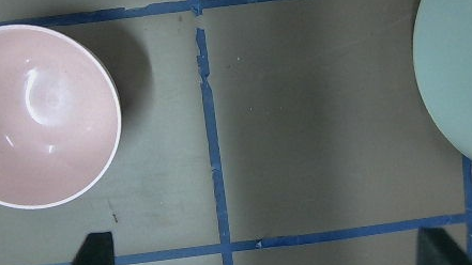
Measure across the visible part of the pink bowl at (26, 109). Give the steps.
Real size ≈ 14.8 cm
Edges: (25, 26), (25, 207)
Size in the image = 207 - 26 = 181 px
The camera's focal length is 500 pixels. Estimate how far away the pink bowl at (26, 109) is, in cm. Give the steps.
Depth = focal length · real size / size in the image = 500 · 14.8 / 181 = 40.9 cm
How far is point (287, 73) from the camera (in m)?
0.457
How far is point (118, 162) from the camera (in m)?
0.465
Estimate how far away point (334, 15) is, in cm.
45.0
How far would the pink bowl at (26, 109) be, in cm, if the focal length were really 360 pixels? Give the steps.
Depth = focal length · real size / size in the image = 360 · 14.8 / 181 = 29.4 cm
